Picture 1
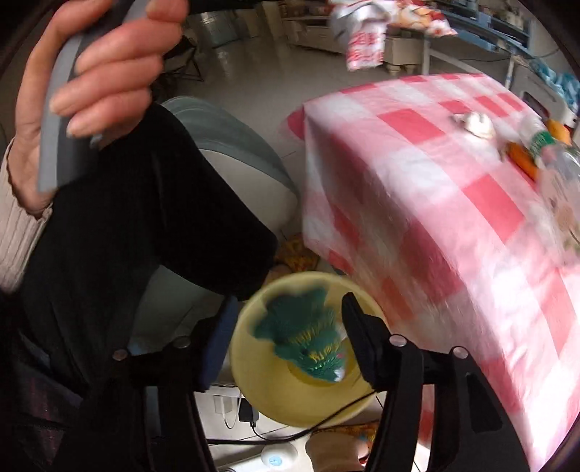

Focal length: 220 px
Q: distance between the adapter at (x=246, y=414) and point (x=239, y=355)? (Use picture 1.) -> roughly 10.4 inches
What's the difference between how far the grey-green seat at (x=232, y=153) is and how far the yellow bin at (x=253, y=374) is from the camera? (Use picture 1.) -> roughly 2.9 inches
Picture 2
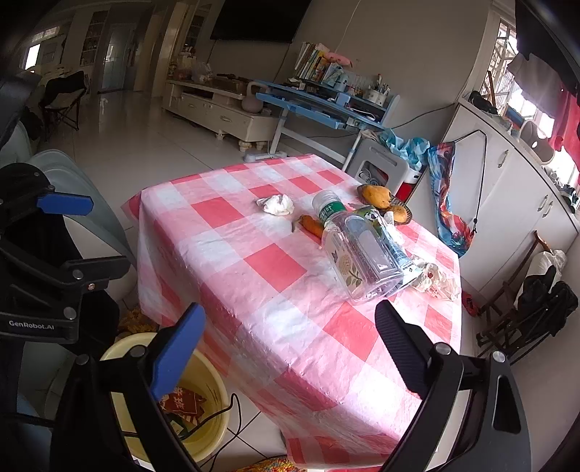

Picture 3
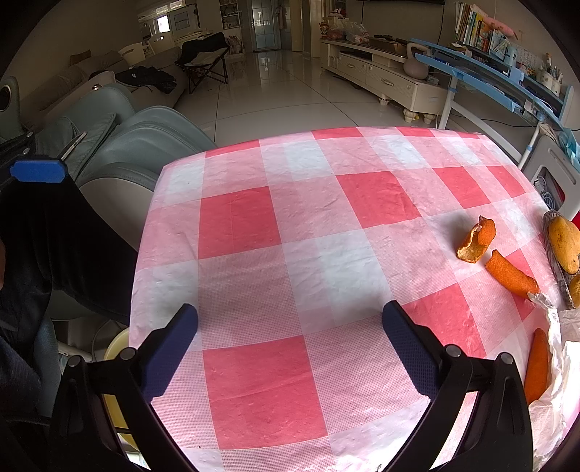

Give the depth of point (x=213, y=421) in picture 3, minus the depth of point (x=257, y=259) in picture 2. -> -6.6 inches
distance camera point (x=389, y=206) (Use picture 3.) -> roughly 6.0 inches
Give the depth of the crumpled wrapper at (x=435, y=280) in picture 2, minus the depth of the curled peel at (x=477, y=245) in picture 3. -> 7.0 inches
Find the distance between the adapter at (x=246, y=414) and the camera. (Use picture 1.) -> roughly 15.6 inches
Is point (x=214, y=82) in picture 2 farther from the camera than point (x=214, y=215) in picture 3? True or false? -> true
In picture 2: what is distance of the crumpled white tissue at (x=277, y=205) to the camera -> roughly 12.6 inches
